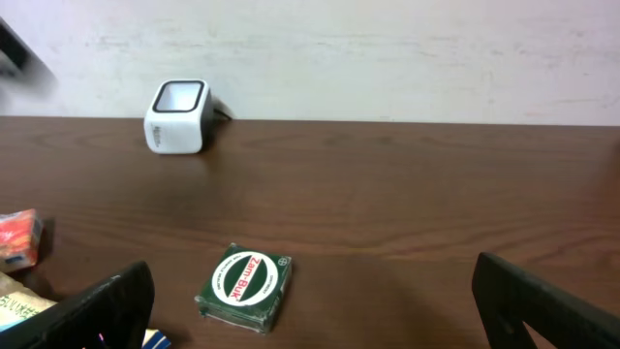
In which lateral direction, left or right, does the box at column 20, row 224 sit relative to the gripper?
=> left
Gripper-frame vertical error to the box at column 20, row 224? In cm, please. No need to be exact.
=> down: 11
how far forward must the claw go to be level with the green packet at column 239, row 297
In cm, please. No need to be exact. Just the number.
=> 11
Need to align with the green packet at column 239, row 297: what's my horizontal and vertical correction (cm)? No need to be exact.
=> left: 5 and down: 12
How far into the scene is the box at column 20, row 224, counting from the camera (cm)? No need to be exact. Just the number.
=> 32
